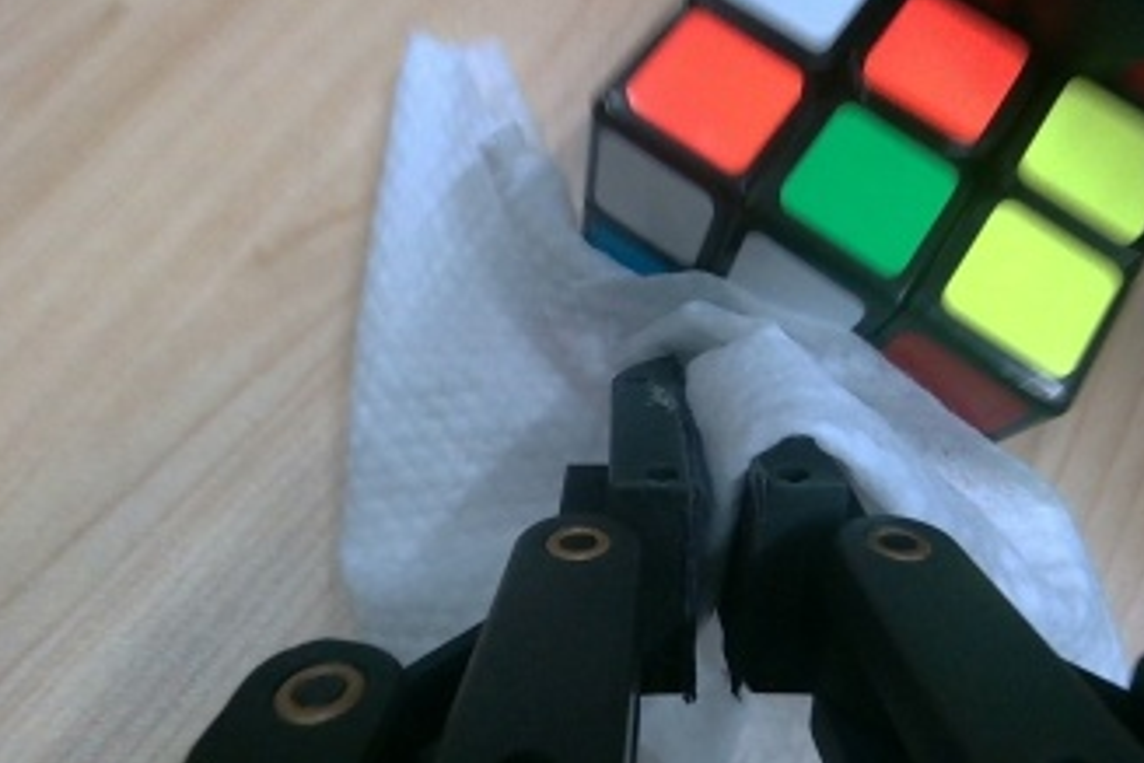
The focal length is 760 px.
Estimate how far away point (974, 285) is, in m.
0.076
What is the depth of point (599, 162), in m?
0.092
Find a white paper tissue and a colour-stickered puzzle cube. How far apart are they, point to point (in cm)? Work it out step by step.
White paper tissue: at (505, 320), depth ≈ 11.8 cm
Colour-stickered puzzle cube: at (862, 155), depth ≈ 7.9 cm
Offset in the image plane ≈ 4.5 cm
Depth offset = 11.8 − 7.9 = 3.9 cm
Straight-line distance = √(offset in the image plane² + depth offset²) = √(4.5² + 3.9²) = 6.0 cm
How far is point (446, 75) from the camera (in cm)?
13.8
